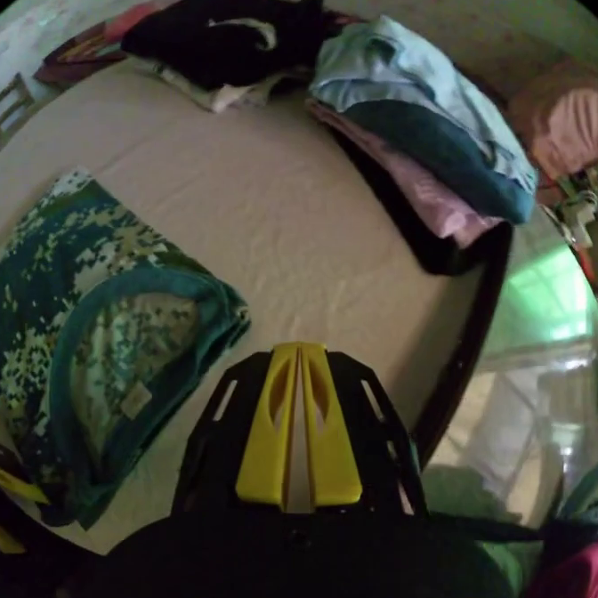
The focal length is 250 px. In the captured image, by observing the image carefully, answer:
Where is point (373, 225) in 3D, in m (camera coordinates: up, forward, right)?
(0.103, 0.331, 0.101)

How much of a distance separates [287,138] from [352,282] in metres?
0.264

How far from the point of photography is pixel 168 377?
0.220 metres

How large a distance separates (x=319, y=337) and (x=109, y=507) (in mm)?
319

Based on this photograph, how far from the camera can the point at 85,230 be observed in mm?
251

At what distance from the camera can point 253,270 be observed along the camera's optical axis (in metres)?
0.281

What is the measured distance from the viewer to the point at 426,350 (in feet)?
0.933

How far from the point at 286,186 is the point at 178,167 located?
0.524 feet

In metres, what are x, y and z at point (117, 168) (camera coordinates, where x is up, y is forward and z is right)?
(0.217, 0.307, -0.276)

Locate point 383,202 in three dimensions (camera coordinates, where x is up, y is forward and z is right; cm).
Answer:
(14.5, 34.7, 12.1)

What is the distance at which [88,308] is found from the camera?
0.729ft

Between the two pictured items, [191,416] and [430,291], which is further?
[430,291]

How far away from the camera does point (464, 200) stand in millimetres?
312

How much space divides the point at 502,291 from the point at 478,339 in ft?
0.272

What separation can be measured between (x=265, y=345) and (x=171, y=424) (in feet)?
0.427

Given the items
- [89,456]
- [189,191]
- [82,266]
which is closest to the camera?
[89,456]

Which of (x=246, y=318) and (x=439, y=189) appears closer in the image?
(x=246, y=318)

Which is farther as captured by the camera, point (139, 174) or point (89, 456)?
point (139, 174)

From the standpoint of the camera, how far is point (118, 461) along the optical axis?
18.0 centimetres

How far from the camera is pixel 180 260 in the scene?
25.9 centimetres

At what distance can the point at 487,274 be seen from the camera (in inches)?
13.02

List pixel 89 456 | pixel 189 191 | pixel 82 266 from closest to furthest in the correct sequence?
pixel 89 456
pixel 82 266
pixel 189 191

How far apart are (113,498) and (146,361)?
0.169 metres
